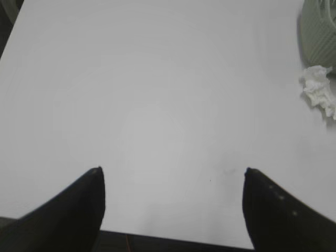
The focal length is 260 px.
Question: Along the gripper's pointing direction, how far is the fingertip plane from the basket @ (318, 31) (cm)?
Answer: 26.8 cm.

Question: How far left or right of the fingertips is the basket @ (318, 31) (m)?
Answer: Right 0.196 m.

